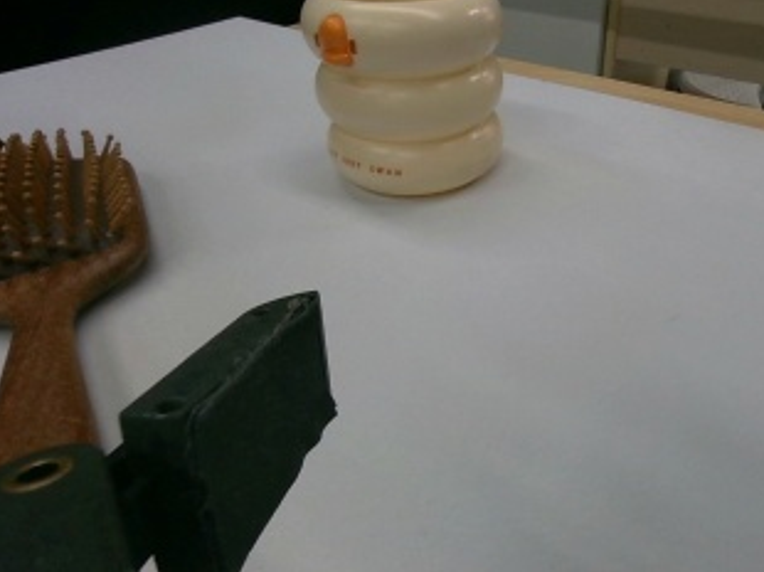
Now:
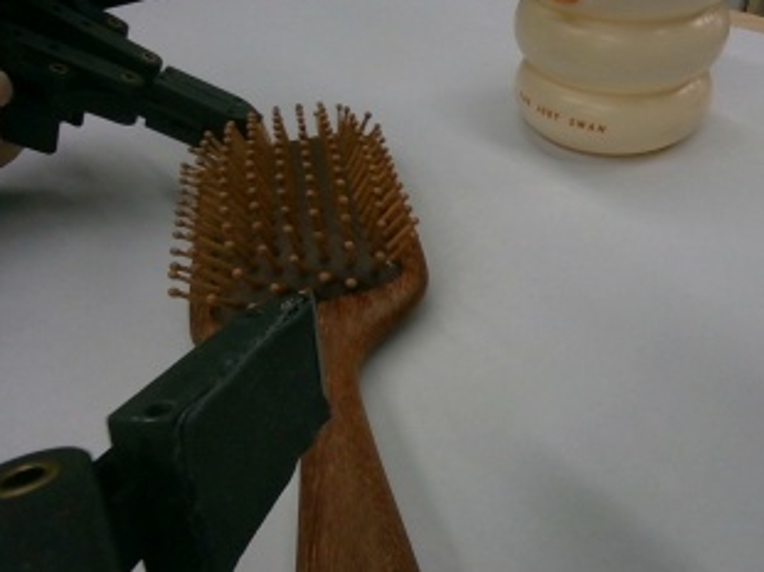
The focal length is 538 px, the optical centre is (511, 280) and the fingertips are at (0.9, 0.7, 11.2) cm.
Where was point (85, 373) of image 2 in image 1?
out of view
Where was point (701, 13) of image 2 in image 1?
[470, 69]
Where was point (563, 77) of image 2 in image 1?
[361, 131]
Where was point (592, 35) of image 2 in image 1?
[382, 93]
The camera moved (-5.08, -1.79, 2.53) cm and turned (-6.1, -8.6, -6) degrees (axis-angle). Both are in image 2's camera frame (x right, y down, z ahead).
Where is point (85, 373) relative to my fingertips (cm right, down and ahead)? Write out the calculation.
Match in image 1: out of view, so can't triangulate
Depth ≈ 18.0 cm
Right of the camera ≈ -14.4 cm
Down from the camera ≈ 3.2 cm
From the fingertips = (right, down, depth) - fingertips = (-14.4, 3.2, 18.0) - (0.9, 0.7, 11.2) = (-15.3, 2.5, 6.8) cm
Between the fingers? no
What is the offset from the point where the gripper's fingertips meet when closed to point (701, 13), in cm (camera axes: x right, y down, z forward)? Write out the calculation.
Match in image 1: (470, 69)
Lens distortion: small
Corrected for the turn = (470, 69) rotated by (6.1, 8.6, 6) degrees = (577, 0)
Shift in x = 577 - 701 = -124 px
Pixels from centre = 577 - 511 = 66 px
Depth = (focal length × move right - pixels from centre × move ahead) / shift = (538 × (-5.08) - 66 × 2.53) / (-124) = (-2733.04 - 166.98) / (-124) = -2900.02 / (-124) = 23.4 cm
Right of the camera = (x - centre x) × depth / focal length = (701 - 511) × 23.4 / 538 = 8.3 cm
Down from the camera = (y - centre y) × depth / focal length = (13 - 280) × 23.4 / 538 = -11.6 cm
From the fingertips = (right, down, depth) - fingertips = (8.3, -11.6, 23.4) - (0.9, 0.7, 11.2) = (7.4, -12.3, 12.2) cm
Between the fingers? no
